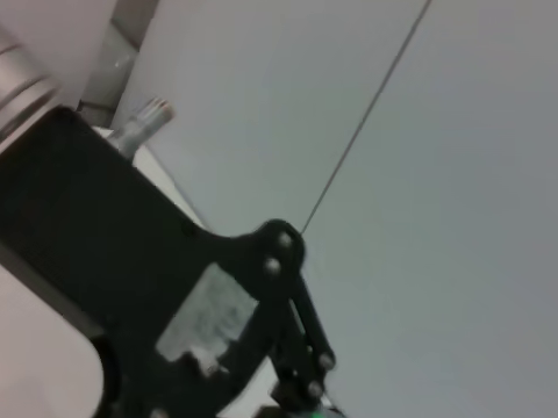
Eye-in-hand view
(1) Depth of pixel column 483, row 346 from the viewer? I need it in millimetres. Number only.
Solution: 438
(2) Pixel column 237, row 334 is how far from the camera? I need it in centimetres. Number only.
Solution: 18.9
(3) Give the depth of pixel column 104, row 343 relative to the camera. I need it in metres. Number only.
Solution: 0.175
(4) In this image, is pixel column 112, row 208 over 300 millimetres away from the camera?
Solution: no
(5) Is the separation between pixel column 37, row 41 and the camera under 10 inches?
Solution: no
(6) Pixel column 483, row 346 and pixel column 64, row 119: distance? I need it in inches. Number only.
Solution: 13.1
